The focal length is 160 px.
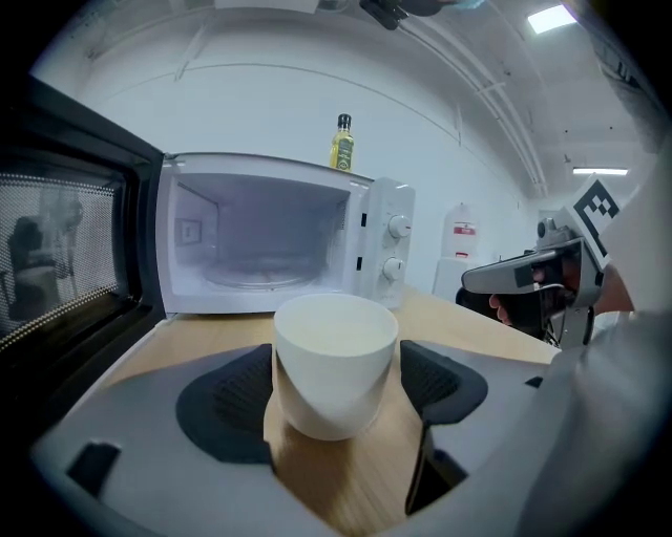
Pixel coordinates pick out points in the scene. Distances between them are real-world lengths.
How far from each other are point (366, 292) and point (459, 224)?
1.39 metres

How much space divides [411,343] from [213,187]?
34.1cm

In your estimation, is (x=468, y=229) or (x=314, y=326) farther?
(x=468, y=229)

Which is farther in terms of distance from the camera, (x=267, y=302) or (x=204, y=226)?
(x=204, y=226)

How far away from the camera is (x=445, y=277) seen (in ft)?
4.14

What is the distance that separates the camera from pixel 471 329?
245 millimetres

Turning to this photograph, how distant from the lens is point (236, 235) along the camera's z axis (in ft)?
1.36

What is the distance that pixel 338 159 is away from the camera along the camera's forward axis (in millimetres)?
316

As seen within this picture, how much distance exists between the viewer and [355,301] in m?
0.10

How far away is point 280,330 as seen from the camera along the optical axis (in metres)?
0.07

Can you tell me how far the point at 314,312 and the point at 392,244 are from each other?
219 millimetres

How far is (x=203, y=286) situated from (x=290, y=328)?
0.792 feet

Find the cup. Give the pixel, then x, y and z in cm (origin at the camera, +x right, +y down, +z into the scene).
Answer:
(333, 361), at (-0.2, 3.5, 5.5)

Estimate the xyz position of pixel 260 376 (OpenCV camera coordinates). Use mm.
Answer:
(-38, 54, 65)

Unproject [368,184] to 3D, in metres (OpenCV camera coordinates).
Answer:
(0.054, -0.149, 0.259)

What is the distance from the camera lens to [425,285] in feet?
4.39

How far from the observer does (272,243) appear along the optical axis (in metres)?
0.46

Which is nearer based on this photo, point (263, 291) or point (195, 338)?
point (195, 338)
